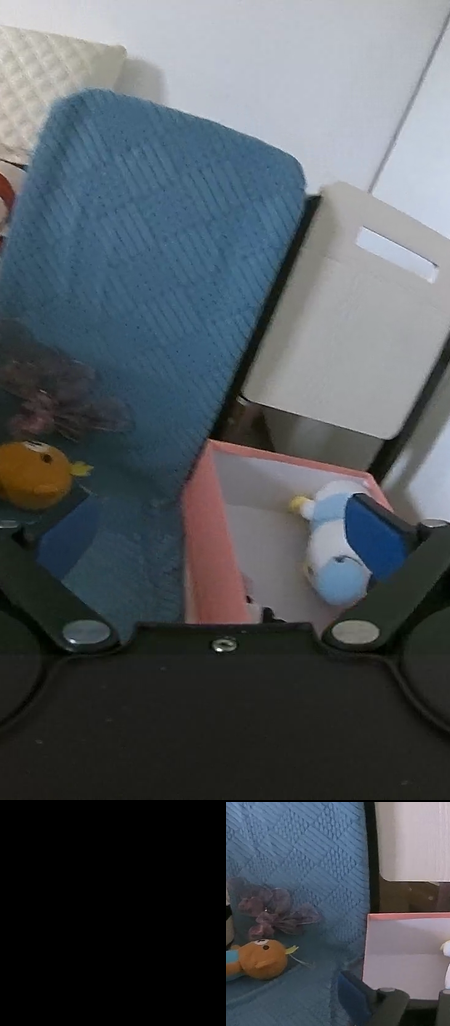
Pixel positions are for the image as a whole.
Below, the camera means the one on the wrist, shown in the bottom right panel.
In terms of distance to the camera, which is greater: the brown bear toy seen at column 247, row 963 or the spot at column 430, row 895?
the spot at column 430, row 895
For this image, determine the depth of the blue quilted mat seen at column 288, row 822.
around 21.9 inches
The purple fabric flower seen at column 275, row 910 is how far from the camera?
around 25.8 inches
i need the depth for the spot at column 308, row 989
around 23.5 inches
What distance is the spot at column 338, row 827 from the camera at?
around 21.3 inches
